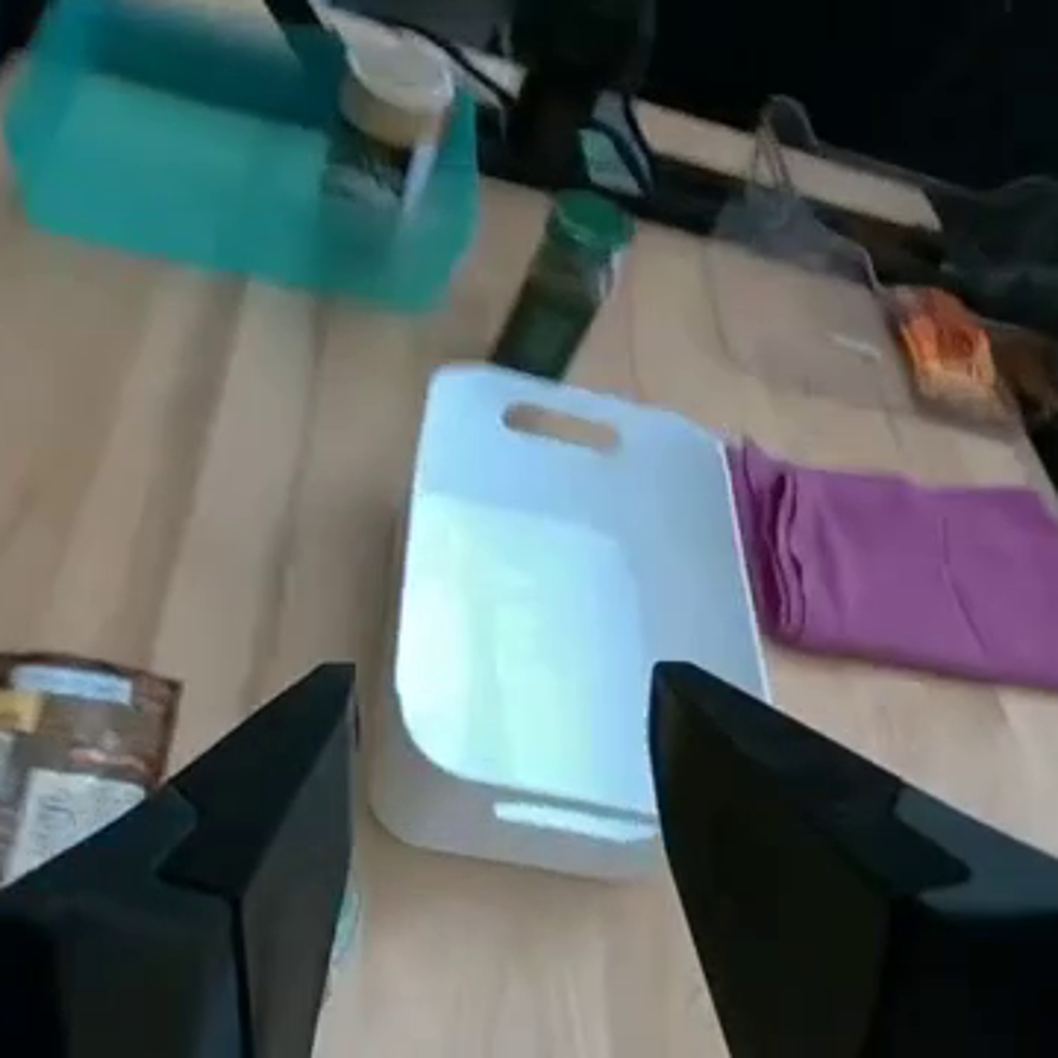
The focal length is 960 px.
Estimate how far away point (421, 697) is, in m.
0.403
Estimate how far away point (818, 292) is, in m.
0.665
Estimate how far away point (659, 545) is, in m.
0.460
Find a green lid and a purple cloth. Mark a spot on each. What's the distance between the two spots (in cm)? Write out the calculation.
Green lid: pixel (589, 221), depth ≈ 47.0 cm
Purple cloth: pixel (921, 577), depth ≈ 51.5 cm
Difference in the image plane ≈ 26.0 cm
Depth difference = 51.5 − 47.0 = 4.5 cm
Distance = √(difference in the image plane² + depth difference²) = √(26.0² + 4.5²) = 26.4 cm
